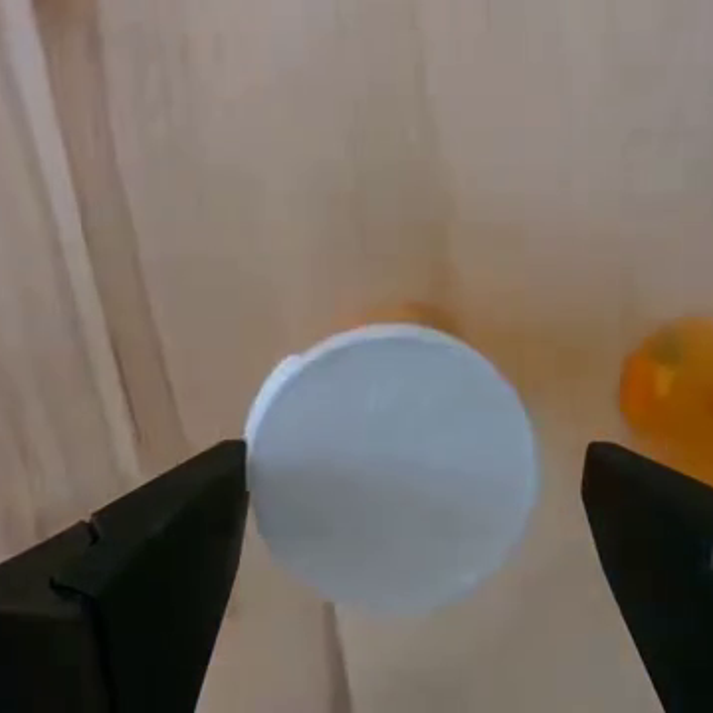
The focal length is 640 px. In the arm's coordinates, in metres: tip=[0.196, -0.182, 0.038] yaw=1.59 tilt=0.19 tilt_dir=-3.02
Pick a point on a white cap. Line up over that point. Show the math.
White cap: pixel (391, 432)
Spot straight below the gripper: (429, 473)
Gap right in the image ≈ -0.007 m
Gap up in the image ≈ 0.010 m
Image right, in the arm's axes = (cos(yaw), sin(yaw)) = (cos(1.59), sin(1.59)) = (-0.019, 1.000)
Image up, in the arm's axes = (-sin(yaw), cos(yaw)) = (-1.000, -0.019)
Move = gap right * image right + gap up * image up = -0.007 * (-0.019, 1.000) + 0.010 * (-1.000, -0.019) = (-0.010, -0.007) m
New position = tip + move = (0.196, -0.182) + (-0.010, -0.007) = (0.186, -0.189) m
Length of the move = sqrt((-0.010)^2 + (-0.007)^2) = 0.012 m
Lined up before moving (within 0.02 m)? 0.012 < 0.02, so yes
